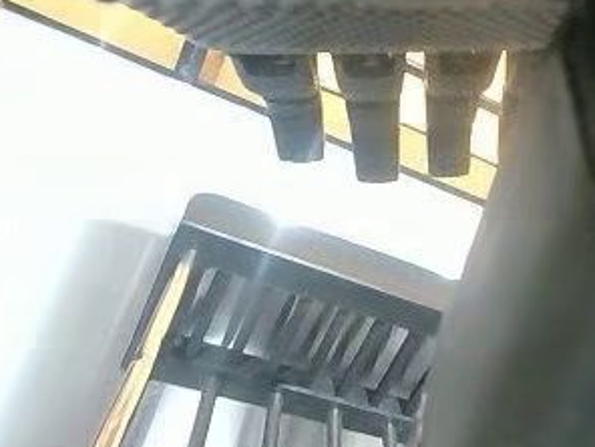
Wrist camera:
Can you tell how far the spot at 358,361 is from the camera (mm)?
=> Around 320 mm.
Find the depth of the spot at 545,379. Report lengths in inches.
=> Around 2.3 in.
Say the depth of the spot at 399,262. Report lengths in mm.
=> Around 337 mm.
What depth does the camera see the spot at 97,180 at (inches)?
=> Around 12.1 in.
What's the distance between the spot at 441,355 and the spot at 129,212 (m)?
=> Around 0.246 m.
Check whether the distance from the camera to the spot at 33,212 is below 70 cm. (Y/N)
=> Y.
